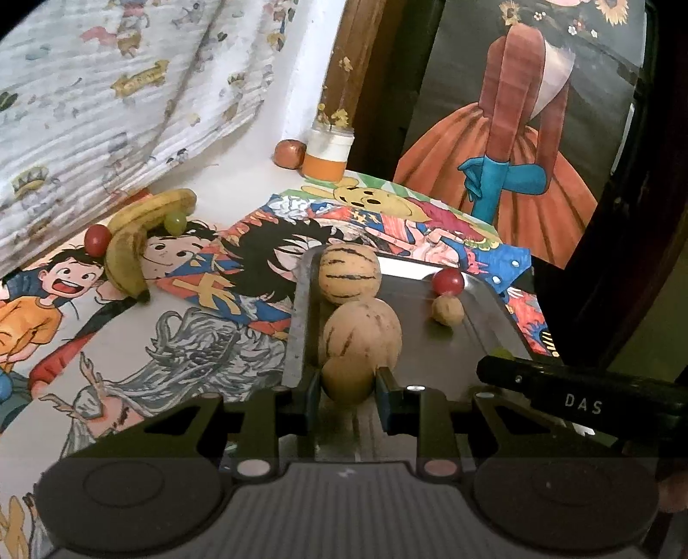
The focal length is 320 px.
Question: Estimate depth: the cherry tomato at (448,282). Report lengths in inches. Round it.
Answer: 12

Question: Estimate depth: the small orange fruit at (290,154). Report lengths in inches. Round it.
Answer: 22

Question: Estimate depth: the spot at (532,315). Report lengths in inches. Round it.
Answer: 13

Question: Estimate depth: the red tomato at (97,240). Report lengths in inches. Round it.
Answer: 9

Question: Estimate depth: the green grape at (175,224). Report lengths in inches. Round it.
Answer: 11

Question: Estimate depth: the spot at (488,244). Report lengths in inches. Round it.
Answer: 16

